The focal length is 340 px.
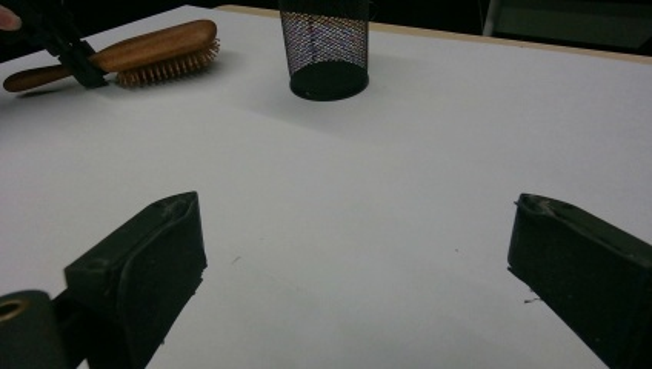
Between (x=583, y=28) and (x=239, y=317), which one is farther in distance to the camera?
(x=583, y=28)

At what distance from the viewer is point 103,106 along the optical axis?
351 mm

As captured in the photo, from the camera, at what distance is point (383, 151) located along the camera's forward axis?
25.9 cm

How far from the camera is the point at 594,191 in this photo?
0.696ft

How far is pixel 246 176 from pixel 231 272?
8.4 centimetres

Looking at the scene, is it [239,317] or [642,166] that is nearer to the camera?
[239,317]

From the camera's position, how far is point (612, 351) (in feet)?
0.210

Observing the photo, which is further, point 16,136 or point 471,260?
point 16,136

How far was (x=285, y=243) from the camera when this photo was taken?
0.655 feet

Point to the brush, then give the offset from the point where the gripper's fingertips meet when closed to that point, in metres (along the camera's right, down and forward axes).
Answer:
(145,49), offset (-0.200, -0.149, 0.240)

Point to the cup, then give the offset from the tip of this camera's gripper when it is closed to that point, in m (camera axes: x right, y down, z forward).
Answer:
(325, 48), offset (-0.009, -0.125, 0.180)

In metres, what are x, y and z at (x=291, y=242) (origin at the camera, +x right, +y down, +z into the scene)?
(-0.020, 0.035, 0.201)

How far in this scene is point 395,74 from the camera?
0.358m

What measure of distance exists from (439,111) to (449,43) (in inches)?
6.56

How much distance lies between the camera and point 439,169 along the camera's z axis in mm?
238

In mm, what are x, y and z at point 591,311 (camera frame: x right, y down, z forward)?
(54, 26, 67)

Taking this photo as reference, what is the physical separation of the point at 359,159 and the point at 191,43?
0.238 meters

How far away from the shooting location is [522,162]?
0.238 meters

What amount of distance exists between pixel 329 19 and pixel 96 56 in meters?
0.271
